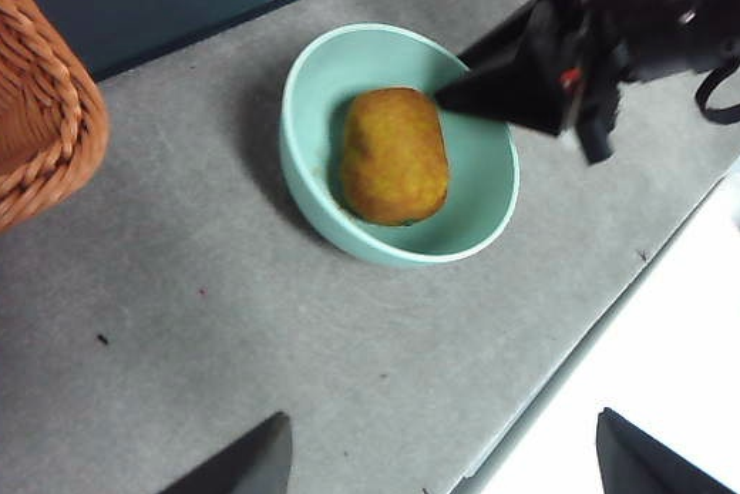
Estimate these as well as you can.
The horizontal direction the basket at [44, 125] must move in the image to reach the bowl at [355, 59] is right.
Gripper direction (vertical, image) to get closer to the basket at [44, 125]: up.
